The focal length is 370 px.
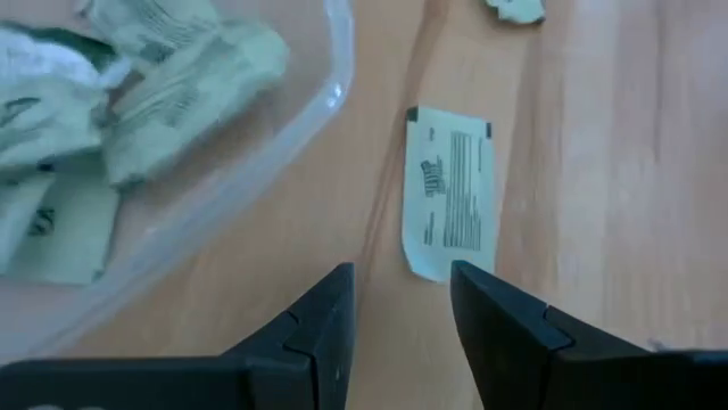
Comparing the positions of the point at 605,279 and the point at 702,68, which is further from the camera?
the point at 702,68

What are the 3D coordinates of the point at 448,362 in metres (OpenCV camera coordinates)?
(0.026, 0.048, 0.116)

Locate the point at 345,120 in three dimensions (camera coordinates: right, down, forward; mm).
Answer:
(-8, -30, 126)

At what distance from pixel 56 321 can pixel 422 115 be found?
12.4cm

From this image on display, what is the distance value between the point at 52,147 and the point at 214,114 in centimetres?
3.9

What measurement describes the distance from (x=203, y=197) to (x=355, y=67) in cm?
6.9

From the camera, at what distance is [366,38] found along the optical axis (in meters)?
0.136

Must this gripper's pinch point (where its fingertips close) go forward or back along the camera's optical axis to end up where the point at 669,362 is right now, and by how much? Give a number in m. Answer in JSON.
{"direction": "back", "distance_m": 0.071}

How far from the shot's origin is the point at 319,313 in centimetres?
7.3

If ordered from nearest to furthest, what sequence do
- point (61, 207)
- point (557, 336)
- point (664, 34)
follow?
point (557, 336)
point (61, 207)
point (664, 34)

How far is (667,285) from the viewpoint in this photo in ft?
0.472

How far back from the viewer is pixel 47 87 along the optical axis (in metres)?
0.096

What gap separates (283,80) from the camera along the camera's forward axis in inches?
4.88

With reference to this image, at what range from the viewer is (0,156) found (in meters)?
0.087

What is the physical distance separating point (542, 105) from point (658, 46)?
0.273 feet

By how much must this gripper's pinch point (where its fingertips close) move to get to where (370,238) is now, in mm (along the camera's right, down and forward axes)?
(-9, -10, 9)

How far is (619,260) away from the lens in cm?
14.1

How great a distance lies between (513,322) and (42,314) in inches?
4.41

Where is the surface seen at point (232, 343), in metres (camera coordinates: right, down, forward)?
(-0.037, 0.037, 0.102)

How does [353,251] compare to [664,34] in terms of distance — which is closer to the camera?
[353,251]

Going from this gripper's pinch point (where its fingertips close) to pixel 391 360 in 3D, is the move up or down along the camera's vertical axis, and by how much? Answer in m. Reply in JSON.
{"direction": "down", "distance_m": 0.027}

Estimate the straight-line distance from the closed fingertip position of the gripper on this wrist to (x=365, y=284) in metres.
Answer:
0.013

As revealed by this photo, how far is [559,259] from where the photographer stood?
0.135 meters

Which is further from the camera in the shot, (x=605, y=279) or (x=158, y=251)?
(x=605, y=279)

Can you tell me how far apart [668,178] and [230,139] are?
0.178 m

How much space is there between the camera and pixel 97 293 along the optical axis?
0.096m

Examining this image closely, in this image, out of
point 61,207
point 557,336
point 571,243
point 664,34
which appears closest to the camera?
point 557,336
